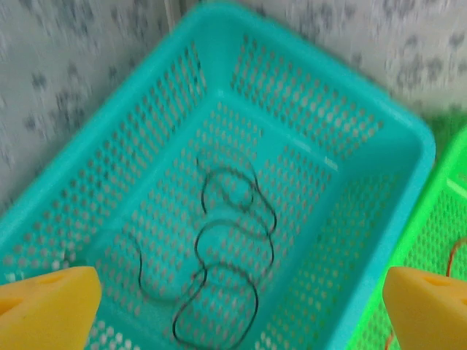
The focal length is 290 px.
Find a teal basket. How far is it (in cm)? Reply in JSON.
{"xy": [234, 95], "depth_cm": 35.6}
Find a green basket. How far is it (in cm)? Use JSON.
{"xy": [436, 224], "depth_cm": 34.4}
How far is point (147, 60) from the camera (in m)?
0.250
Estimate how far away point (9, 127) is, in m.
0.198
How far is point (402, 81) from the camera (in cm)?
30.1
